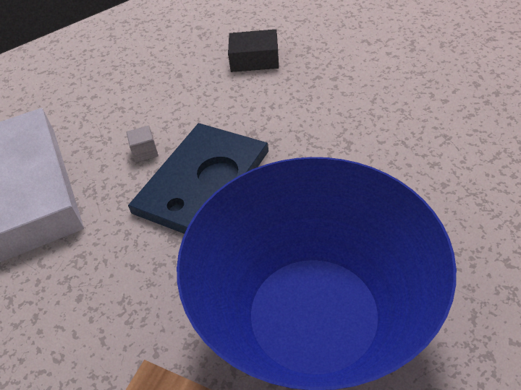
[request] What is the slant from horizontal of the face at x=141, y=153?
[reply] 90 degrees
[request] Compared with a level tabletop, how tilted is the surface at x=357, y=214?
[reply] 63 degrees
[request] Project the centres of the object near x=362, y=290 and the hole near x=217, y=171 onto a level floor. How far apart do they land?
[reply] 14.8 centimetres
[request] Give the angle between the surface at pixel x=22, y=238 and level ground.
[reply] 90 degrees
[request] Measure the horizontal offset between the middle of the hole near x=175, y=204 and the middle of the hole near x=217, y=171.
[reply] 4.6 centimetres
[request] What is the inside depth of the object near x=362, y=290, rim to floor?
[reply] 6.7 centimetres
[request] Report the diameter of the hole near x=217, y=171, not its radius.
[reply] 3.4 centimetres
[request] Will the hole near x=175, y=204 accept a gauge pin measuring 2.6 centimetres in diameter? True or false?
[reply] false
